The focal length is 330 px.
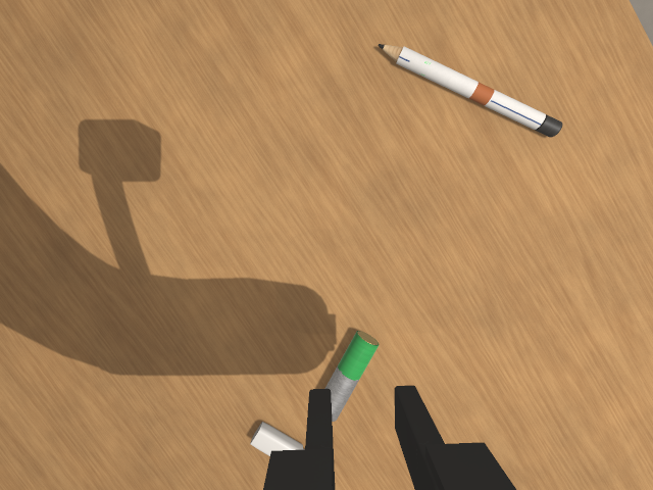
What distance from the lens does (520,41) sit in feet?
0.707

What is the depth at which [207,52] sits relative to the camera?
0.732 feet

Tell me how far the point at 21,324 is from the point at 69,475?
0.426 feet

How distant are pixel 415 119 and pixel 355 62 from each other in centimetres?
5.6

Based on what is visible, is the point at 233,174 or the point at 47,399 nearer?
the point at 233,174

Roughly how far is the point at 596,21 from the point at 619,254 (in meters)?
0.156

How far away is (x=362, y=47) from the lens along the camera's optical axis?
0.219 meters

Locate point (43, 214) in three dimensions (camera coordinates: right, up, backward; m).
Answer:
(-0.209, 0.022, -0.241)

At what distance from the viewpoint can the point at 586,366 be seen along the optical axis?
24.0 centimetres

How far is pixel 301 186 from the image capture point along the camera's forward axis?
23.2 cm

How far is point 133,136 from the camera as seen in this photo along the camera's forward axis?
0.232m

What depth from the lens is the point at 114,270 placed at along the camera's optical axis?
244mm

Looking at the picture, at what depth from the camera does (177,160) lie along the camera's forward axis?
23.3 cm

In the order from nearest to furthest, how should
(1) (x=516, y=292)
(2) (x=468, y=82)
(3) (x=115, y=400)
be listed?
(2) (x=468, y=82) → (1) (x=516, y=292) → (3) (x=115, y=400)

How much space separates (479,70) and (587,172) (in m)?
0.101

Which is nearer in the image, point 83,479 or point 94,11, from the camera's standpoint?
point 94,11

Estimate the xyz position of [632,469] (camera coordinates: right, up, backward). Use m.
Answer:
(0.232, -0.170, -0.249)
